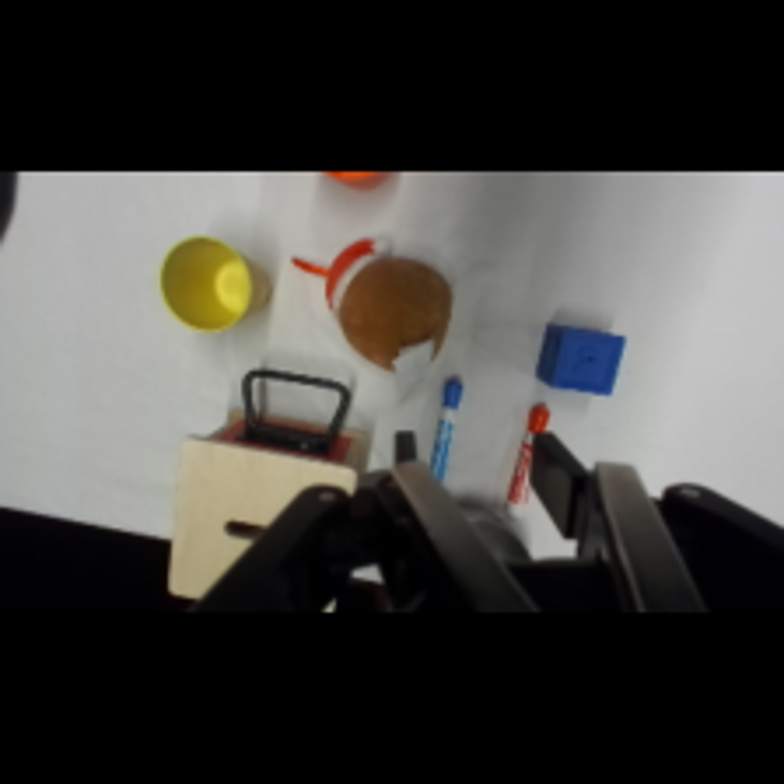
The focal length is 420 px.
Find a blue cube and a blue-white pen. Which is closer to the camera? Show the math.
Blue cube: at (582, 362), depth ~ 37.3 cm
Blue-white pen: at (453, 393), depth ~ 42.6 cm
Compare the depths: 37.3 < 42.6
Closer: blue cube
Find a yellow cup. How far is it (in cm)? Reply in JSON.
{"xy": [204, 281], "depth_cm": 41.1}
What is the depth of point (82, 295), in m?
0.442
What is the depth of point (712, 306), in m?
0.409
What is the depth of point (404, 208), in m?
0.408
